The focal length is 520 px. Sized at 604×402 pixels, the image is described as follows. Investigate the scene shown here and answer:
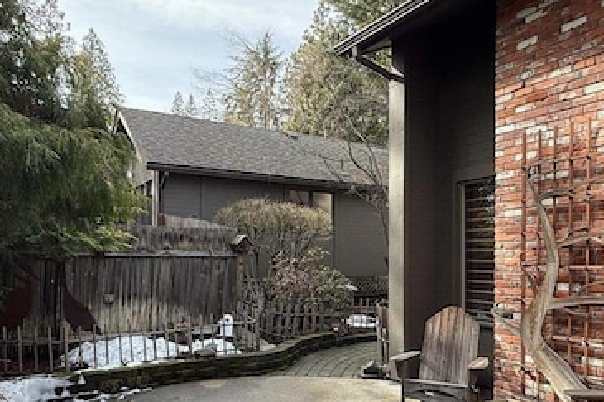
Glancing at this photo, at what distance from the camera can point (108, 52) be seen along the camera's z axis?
27.6 m

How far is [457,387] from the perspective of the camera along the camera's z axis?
4.59m

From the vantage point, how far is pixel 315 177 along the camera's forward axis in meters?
14.3

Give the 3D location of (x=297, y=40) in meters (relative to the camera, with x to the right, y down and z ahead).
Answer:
(-0.20, -6.60, 22.15)

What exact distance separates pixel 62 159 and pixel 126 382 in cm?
266

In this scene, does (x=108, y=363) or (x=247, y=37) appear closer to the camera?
(x=108, y=363)

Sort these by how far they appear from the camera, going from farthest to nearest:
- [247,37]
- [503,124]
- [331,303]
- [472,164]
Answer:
[247,37] → [331,303] → [472,164] → [503,124]

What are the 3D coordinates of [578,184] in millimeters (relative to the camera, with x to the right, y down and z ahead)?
(2248, -127, 4260)

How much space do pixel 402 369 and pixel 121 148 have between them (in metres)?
3.97

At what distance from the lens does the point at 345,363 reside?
7.69 m

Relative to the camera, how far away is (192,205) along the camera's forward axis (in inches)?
510

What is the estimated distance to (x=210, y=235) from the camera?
28.7 ft

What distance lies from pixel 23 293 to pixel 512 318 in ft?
18.5

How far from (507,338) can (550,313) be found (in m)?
0.56

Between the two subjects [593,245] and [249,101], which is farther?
[249,101]

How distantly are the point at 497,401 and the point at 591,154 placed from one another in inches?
93.1

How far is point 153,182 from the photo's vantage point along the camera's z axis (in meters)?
13.0

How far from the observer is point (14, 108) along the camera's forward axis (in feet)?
19.1

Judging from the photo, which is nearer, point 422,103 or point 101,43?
point 422,103

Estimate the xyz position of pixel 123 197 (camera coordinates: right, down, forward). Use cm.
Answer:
(-210, -3, 618)

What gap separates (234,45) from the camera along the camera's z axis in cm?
2416

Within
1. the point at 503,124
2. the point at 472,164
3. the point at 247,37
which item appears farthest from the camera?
the point at 247,37

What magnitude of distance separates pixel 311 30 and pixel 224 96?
24.0 ft
